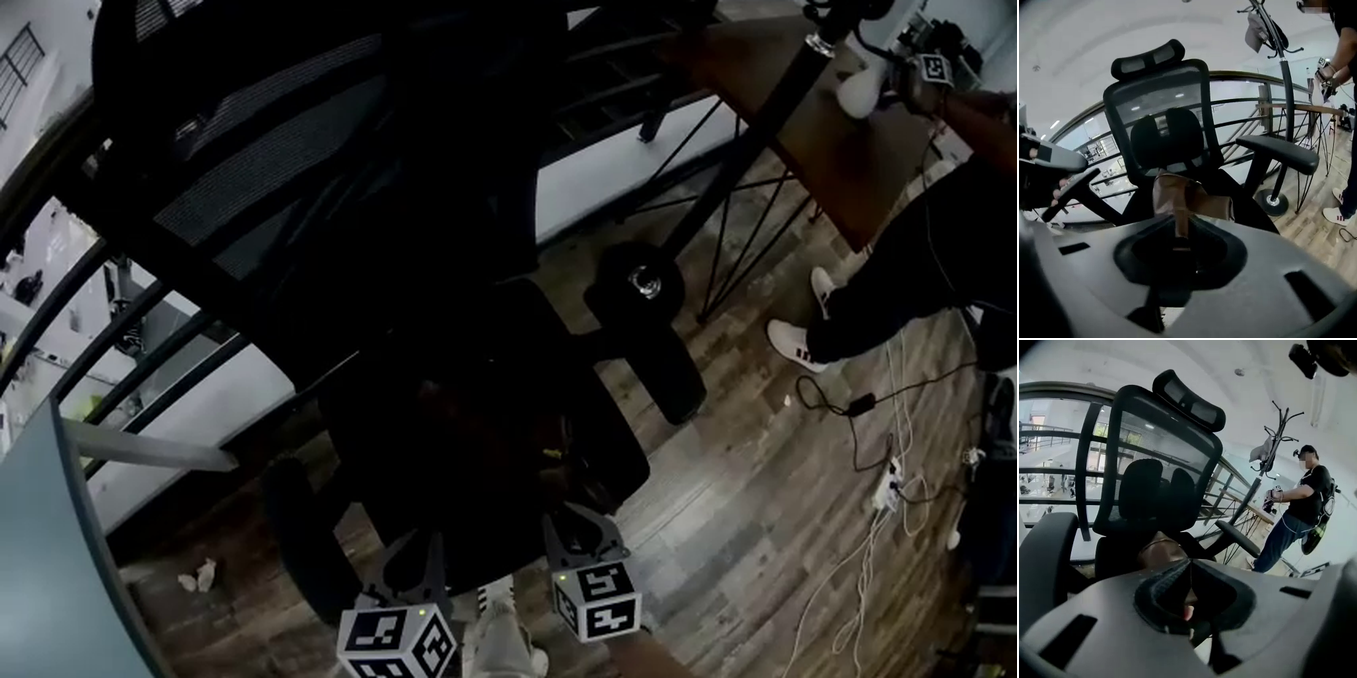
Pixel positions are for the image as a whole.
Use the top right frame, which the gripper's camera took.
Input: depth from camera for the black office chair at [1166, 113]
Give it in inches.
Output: About 14.9 inches.
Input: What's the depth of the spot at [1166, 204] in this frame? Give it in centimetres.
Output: About 24.4 centimetres.
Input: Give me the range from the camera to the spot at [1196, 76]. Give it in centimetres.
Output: About 34.1 centimetres.
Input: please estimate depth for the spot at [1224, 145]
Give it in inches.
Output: About 31.5 inches.
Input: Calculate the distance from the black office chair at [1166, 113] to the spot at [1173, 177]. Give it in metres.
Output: About 0.273 metres.
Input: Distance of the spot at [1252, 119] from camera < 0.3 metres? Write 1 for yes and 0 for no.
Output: 0
